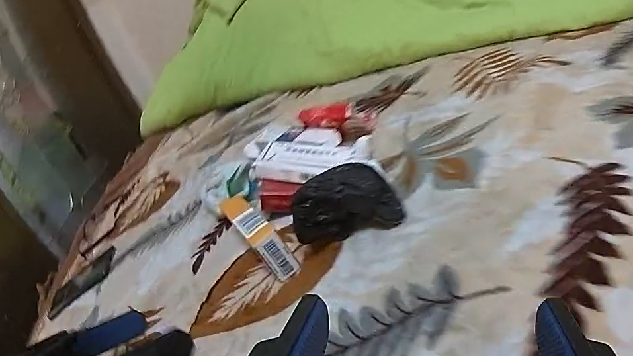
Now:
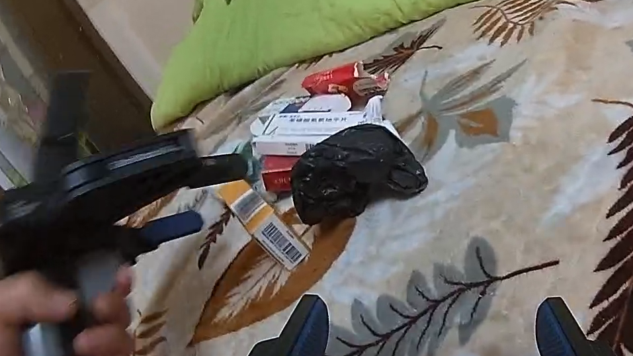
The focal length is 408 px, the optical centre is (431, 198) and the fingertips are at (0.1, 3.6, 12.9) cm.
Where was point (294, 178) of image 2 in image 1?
[294, 204]
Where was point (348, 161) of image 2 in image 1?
[342, 194]
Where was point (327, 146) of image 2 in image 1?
[325, 179]
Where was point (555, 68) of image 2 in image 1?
[522, 126]
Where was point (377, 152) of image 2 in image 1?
[367, 188]
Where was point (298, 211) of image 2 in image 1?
[296, 232]
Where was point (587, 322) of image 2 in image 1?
[524, 334]
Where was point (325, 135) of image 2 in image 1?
[319, 168]
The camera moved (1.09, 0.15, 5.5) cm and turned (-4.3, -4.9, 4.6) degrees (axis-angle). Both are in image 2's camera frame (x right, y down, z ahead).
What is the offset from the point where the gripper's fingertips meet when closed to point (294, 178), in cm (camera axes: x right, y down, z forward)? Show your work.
Same point in image 1: (294, 204)
Lens distortion: small
Corrected for the turn = (294, 204) rotated by (4.3, 4.9, -4.6) degrees = (331, 183)
Parallax in x = 331 - 294 = 37 px
Pixels from centre = 331 - 431 = -100 px
Depth = (focal length * move right - pixels from centre * move ahead) / parallax = (408 * 1.09 - (-100) * 5.5) / 37 = (444.72 - (-550)) / 37 = 994.72 / 37 = 26.9 cm
Right of the camera ≈ -9.4 cm
Down from the camera ≈ -1.4 cm
From the fingertips = (right, down, depth) - fingertips = (-9.4, -1.4, 26.9) - (0.1, 3.6, 12.9) = (-9.5, -5.0, 14.0) cm
Between the fingers? no
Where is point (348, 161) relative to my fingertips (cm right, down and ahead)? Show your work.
Same point in image 1: (342, 194)
Lens distortion: small
Corrected for the turn = (342, 194) rotated by (4.3, 4.9, -4.6) degrees = (376, 169)
Parallax in x = 376 - 348 = 28 px
Pixels from centre = 376 - 431 = -55 px
Depth = (focal length * move right - pixels from centre * move ahead) / parallax = (408 * 1.09 - (-55) * 5.5) / 28 = (444.72 - (-302.5)) / 28 = 747.22 / 28 = 26.7 cm
Right of the camera ≈ -5.6 cm
Down from the camera ≈ -2.4 cm
From the fingertips = (right, down, depth) - fingertips = (-5.6, -2.4, 26.7) - (0.1, 3.6, 12.9) = (-5.7, -6.0, 13.8) cm
Between the fingers? no
